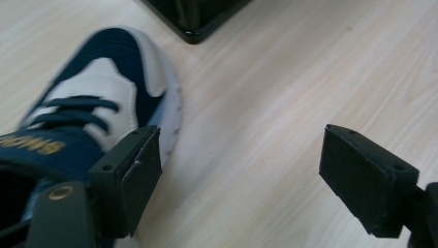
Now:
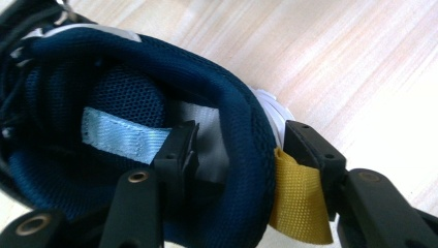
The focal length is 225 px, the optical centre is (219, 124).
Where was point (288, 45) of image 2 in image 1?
[271, 85]
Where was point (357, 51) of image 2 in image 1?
[328, 91]
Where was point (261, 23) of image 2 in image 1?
[249, 67]
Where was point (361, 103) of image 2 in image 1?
hidden
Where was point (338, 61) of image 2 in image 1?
[313, 98]
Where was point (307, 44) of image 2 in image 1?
[286, 85]
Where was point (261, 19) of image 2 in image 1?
[249, 64]
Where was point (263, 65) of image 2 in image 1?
[251, 99]
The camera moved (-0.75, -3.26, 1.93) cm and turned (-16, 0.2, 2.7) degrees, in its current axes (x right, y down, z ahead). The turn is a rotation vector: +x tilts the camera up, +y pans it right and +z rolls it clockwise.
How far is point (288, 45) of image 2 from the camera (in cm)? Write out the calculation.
In image 1: (271, 85)
Lens distortion: small
With the camera's turn undone = (271, 85) rotated by (16, -0.2, -2.7) degrees = (271, 12)
Shift in y = 12 − 45 = -33 px
Pixels from centre = 12 − 124 = -112 px
Depth = (focal length × move down − pixels from centre × move ahead) ÷ shift = (225 × (-3.26) − (-112) × 1.93) ÷ (-33) = (-733.5 − (-216.16)) ÷ (-33) = -517.34 ÷ (-33) = 15.7 cm
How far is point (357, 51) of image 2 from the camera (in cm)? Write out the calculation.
In image 1: (328, 91)
Lens distortion: small
With the camera's turn undone = (328, 91) rotated by (16, -0.2, -2.7) degrees = (333, 17)
Shift in y = 17 − 51 = -34 px
Pixels from centre = 17 − 124 = -107 px
Depth = (focal length × move down − pixels from centre × move ahead) ÷ shift = (225 × (-3.26) − (-107) × 1.93) ÷ (-34) = (-733.5 − (-206.51)) ÷ (-34) = -526.99 ÷ (-34) = 15.5 cm
